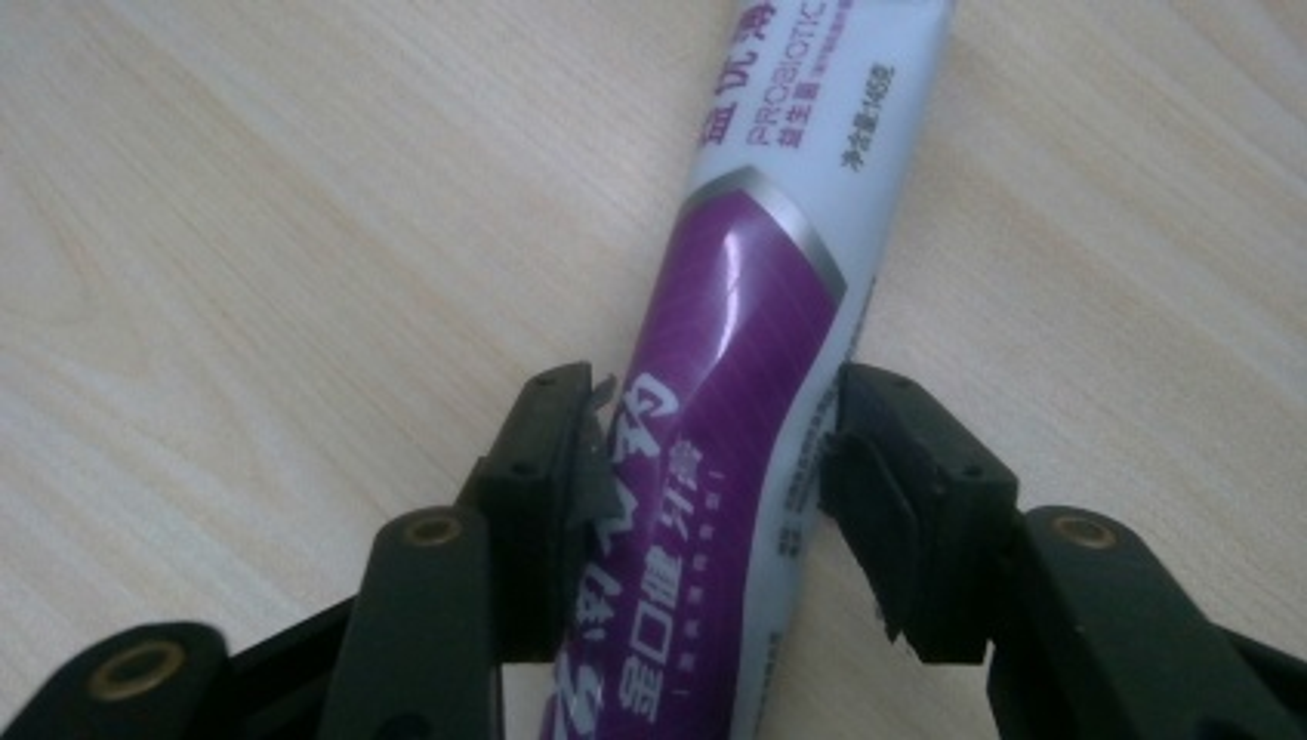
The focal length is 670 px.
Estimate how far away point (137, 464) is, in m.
0.125
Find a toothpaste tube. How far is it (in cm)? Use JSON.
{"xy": [664, 664], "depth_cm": 8.4}
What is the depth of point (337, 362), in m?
0.126
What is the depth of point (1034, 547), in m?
0.062
